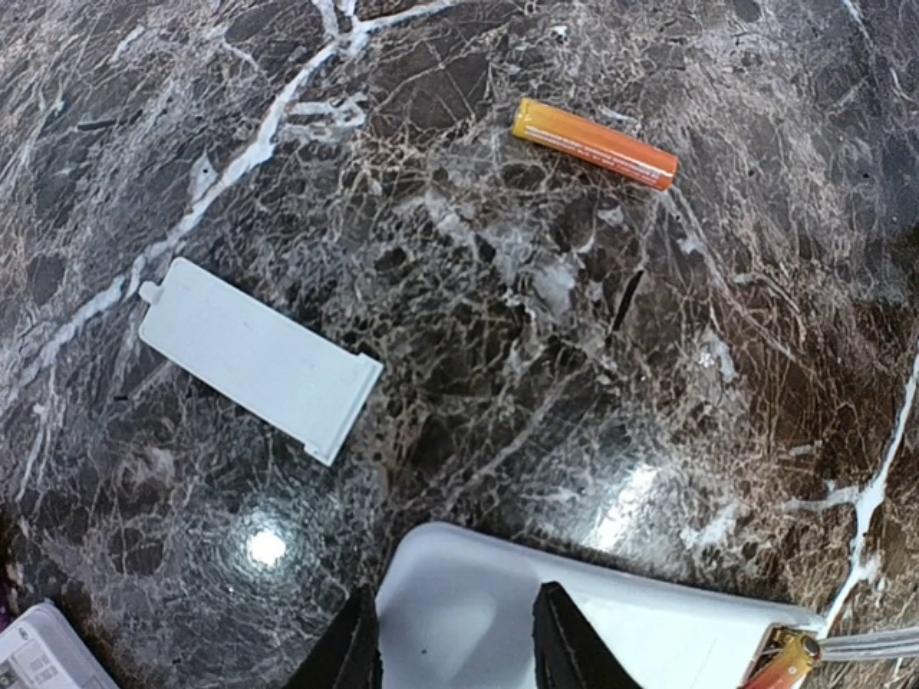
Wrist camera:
| the orange battery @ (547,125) sideways distance from gripper | 0.8 inches to the right |
| Wrist camera up/down from the tool axis toward the orange battery | up |
| the orange battery camera range | 4.3 inches |
